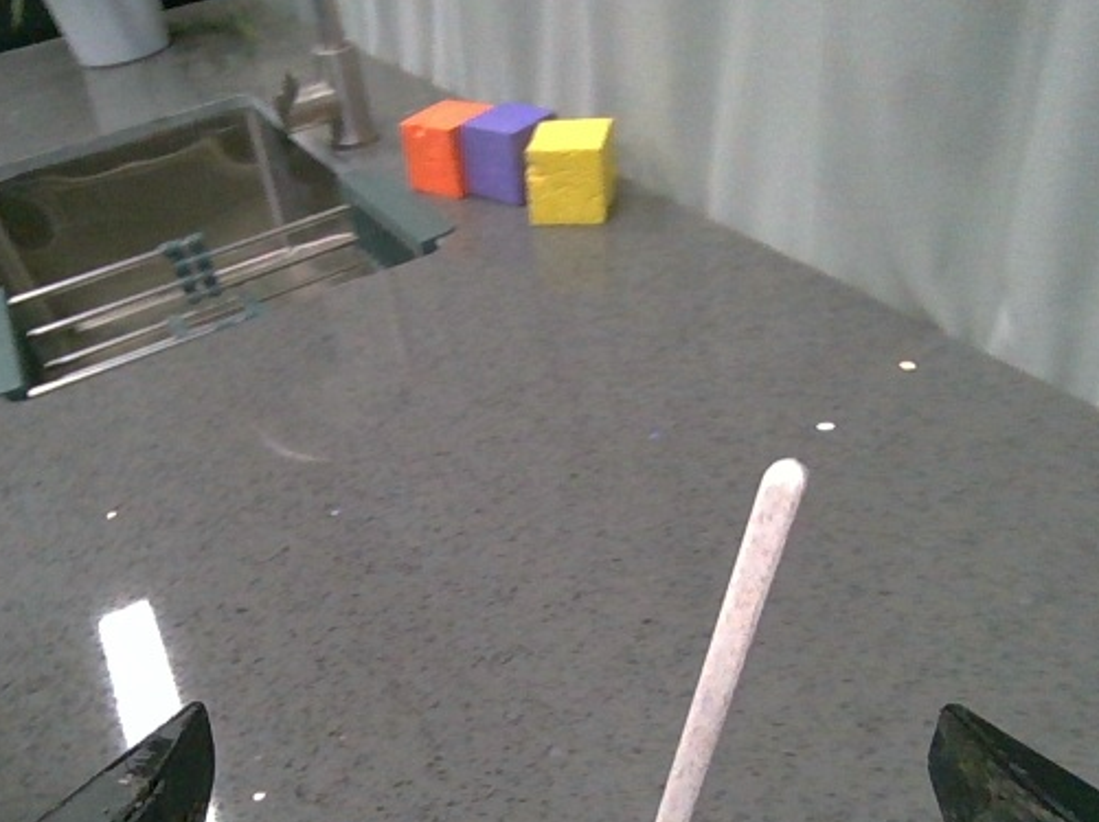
The distance from the purple block at pixel (499, 132) to the yellow block at pixel (573, 150) is 3 in.
The physical width of the yellow block at pixel (573, 150) comes out to 3 in.
The image puts the purple block at pixel (499, 132) at a depth of 27 in.
